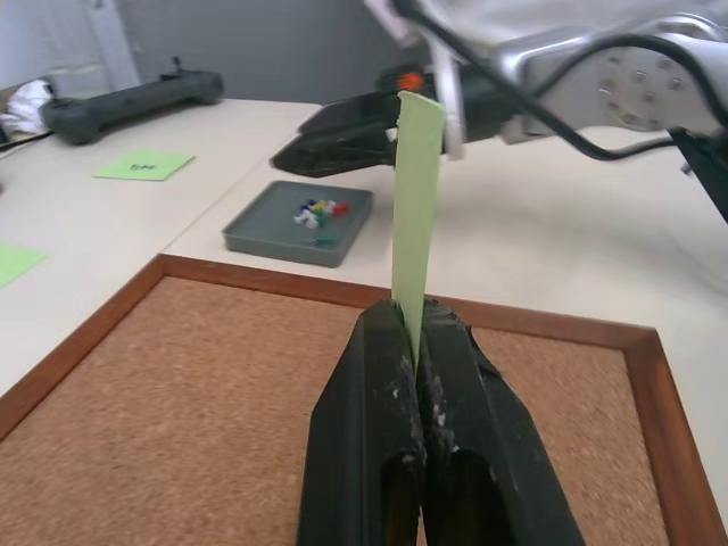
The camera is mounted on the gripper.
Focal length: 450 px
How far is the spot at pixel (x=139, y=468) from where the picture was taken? 18.0 cm
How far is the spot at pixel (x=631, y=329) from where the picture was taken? 23.6 cm
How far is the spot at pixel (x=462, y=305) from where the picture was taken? 25.5 cm
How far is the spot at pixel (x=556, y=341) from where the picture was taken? 23.3 cm
